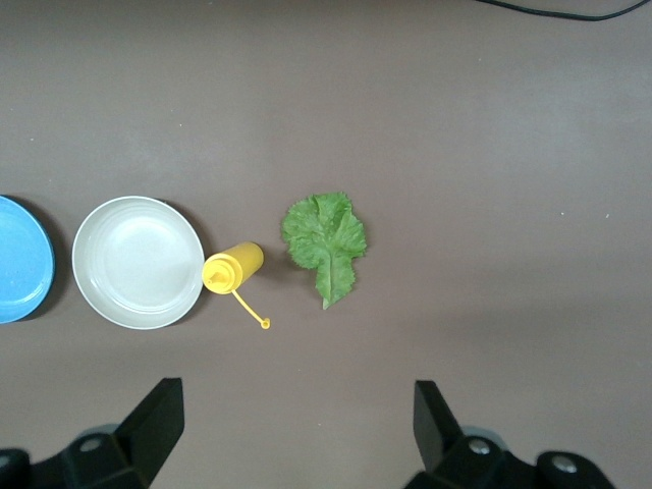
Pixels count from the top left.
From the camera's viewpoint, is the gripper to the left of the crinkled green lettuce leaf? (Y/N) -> Y
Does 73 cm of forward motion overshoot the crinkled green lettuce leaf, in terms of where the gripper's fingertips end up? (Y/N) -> Y
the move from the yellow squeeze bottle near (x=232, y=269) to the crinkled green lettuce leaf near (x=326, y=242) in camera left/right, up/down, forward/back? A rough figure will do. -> 11 cm to the right, 3 cm up and 12 cm forward
